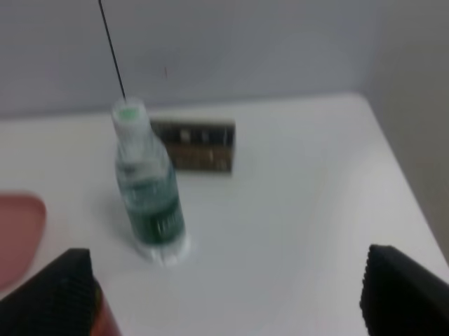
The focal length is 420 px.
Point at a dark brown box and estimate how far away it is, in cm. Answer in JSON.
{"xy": [195, 145], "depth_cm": 56.4}
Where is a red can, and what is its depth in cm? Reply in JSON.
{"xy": [106, 318], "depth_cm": 37.3}
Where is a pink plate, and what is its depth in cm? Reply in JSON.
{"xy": [18, 231], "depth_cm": 50.7}
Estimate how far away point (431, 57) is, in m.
0.672
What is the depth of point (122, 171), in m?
0.415
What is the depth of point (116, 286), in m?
0.453
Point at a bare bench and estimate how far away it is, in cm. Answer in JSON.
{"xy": [295, 231], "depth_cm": 49.3}
